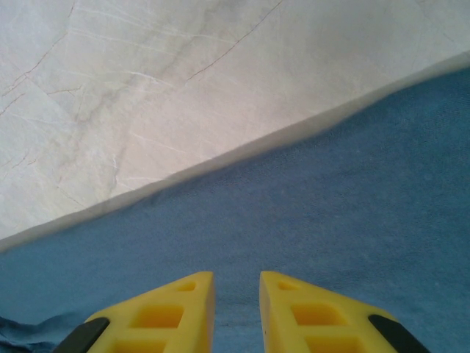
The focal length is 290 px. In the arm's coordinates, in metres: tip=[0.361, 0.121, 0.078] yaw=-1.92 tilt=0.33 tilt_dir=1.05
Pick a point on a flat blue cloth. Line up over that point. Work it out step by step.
Flat blue cloth: at (330, 213)
Spot straight below the gripper: (275, 197)
Gap right in the image ≈ 0.027 m
Gap up in the image ≈ -0.005 m
Image right, in the arm's axes = (cos(yaw), sin(yaw)) = (cos(-1.92), sin(-1.92)) = (-0.342, -0.940)
Image up, in the arm's axes = (-sin(yaw), cos(yaw)) = (0.940, -0.342)
Move = gap right × image right + gap up × image up = 0.027 × (-0.342, -0.940) + (-0.005) × (0.940, -0.342) = (-0.014, -0.024) m
Target = tip + move = (0.361, 0.121) + (-0.014, -0.024) = (0.347, 0.097) m
Distance to move = √((-0.014)² + (-0.024)²) = 0.028 m
Lined up before the move (within 0.02 m)? 0.028 ≥ 0.02, so no
